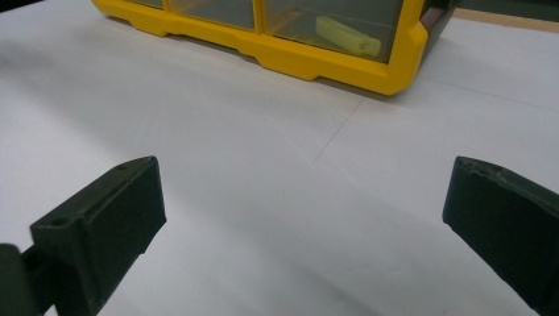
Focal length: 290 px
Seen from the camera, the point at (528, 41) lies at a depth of 0.281 metres.
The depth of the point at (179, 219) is 0.154 metres.
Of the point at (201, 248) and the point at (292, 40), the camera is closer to the point at (201, 248).
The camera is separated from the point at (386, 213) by 0.151 metres.
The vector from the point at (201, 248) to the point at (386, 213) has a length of 0.097 metres.
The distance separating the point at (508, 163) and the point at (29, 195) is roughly 0.286 metres.
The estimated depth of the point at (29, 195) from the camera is 0.168 metres.
